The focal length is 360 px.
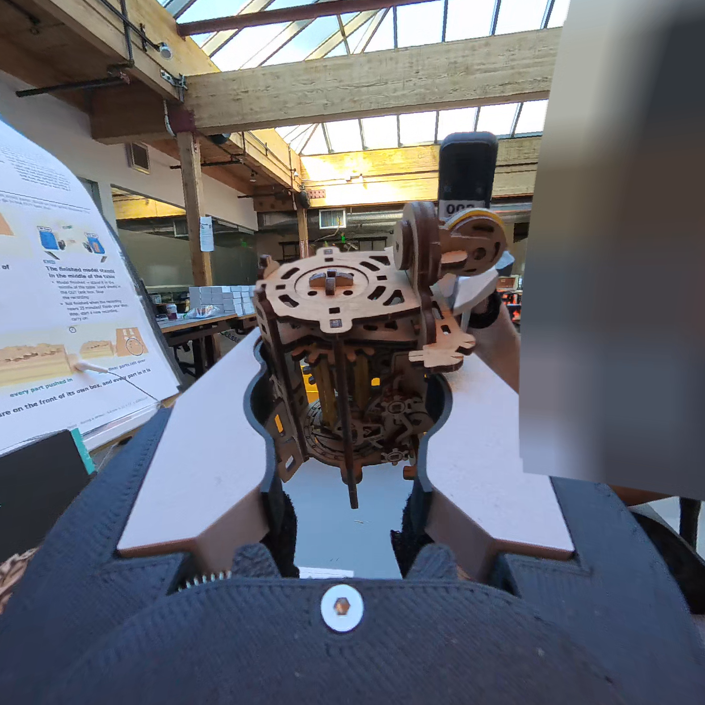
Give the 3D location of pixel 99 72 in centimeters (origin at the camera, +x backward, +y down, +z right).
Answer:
(-415.3, -316.3, -286.0)

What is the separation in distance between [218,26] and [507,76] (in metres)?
3.250

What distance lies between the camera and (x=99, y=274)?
16.33 inches

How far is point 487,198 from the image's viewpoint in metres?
0.311

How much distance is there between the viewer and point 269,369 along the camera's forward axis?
0.122m

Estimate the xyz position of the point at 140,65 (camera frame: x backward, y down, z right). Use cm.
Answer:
(-366.1, -286.5, -211.9)

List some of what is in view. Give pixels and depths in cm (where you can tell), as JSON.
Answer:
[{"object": "poster", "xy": [17, 281], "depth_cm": 33.1}, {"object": "model", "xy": [344, 374]}]

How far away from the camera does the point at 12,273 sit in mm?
329

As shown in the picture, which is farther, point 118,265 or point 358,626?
point 118,265

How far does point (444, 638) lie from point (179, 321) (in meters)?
2.921

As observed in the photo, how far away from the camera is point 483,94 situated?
3.899 metres

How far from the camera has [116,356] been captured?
1.323 ft

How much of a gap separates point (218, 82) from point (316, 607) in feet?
18.096

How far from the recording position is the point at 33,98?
3.951 m

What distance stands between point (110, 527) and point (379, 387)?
0.270ft

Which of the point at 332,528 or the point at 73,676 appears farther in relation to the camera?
the point at 332,528

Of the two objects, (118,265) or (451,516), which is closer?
(451,516)

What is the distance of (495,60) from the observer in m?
3.823
